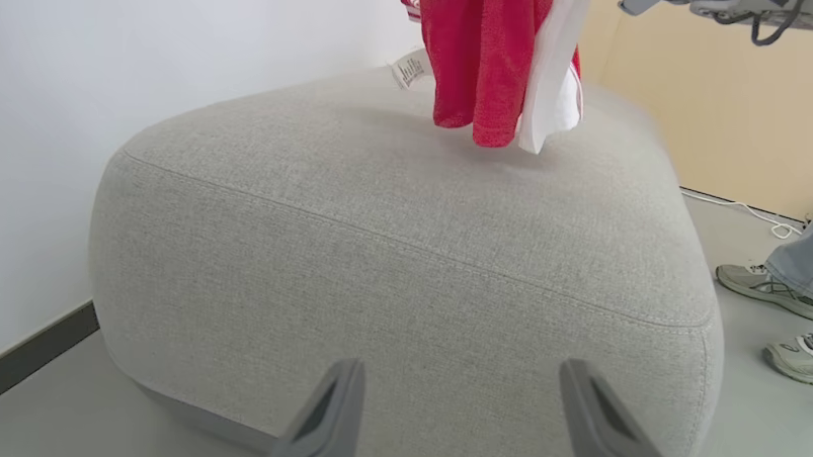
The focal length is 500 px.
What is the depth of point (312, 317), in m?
0.37
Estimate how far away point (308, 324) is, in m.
0.38
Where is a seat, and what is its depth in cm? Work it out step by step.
Location: (392, 217)
Endpoints: (92, 217), (723, 350)
Size in the image = √((723 - 92)² + (350 - 217)²) = 645 px
Actual size ≈ 51.5 cm
Depth = focal length × actual size / size in the image = 500 × 51.5 / 645 = 39.9 cm
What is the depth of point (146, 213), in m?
0.38
